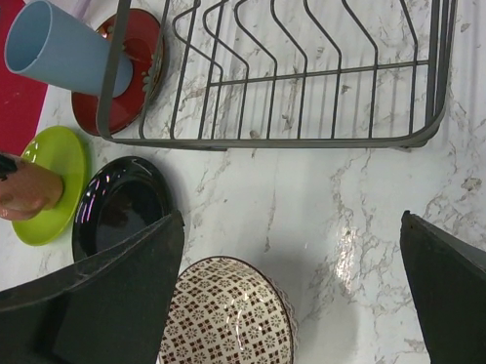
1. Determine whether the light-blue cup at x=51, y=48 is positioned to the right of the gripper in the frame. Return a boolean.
False
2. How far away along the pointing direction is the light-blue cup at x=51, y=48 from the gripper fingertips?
Still 23.6 centimeters.
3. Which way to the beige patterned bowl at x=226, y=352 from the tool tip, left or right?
For the beige patterned bowl at x=226, y=352, it's left.
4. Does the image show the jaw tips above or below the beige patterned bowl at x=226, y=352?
The jaw tips appear above the beige patterned bowl at x=226, y=352 in the image.
